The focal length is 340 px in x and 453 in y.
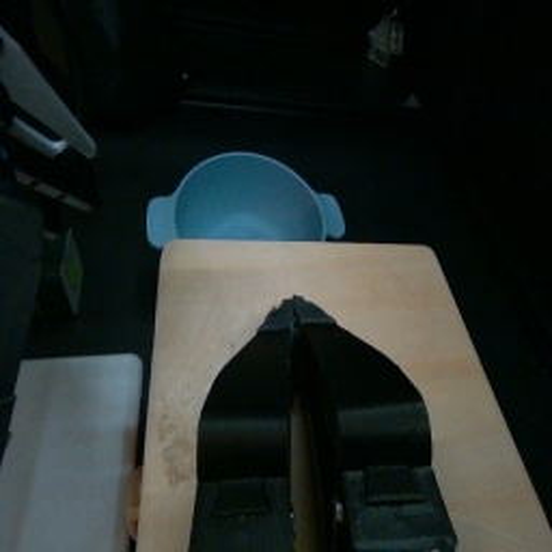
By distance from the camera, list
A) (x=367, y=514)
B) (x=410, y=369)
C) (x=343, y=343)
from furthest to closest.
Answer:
(x=410, y=369) > (x=343, y=343) > (x=367, y=514)

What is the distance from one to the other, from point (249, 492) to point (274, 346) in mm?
34

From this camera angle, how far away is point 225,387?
0.081m

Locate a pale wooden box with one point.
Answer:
[238, 324]

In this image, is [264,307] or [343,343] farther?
[264,307]

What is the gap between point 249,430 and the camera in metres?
0.072

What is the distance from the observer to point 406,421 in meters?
0.072

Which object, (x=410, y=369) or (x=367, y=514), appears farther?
(x=410, y=369)

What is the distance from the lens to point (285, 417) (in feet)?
0.241

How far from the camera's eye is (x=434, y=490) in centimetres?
6.9

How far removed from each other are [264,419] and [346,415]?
0.018 m

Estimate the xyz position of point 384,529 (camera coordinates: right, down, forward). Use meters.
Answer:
(0.021, 0.037, 0.065)

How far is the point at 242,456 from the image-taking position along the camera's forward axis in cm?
7.2

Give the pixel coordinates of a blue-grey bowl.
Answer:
(244, 205)

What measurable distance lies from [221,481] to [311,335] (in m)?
0.044

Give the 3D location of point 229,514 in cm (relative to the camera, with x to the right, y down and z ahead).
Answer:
(-0.9, 3.6, 6.8)

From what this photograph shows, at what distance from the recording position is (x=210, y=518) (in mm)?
67

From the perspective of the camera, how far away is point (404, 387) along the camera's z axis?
77 mm
